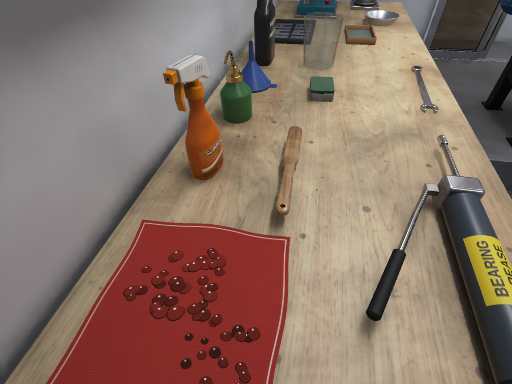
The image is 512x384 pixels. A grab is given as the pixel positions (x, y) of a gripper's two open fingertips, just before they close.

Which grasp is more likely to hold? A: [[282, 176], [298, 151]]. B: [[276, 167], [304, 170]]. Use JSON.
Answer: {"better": "B", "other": "too_narrow"}

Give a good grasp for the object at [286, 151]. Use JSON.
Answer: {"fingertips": [[277, 172], [301, 174]]}

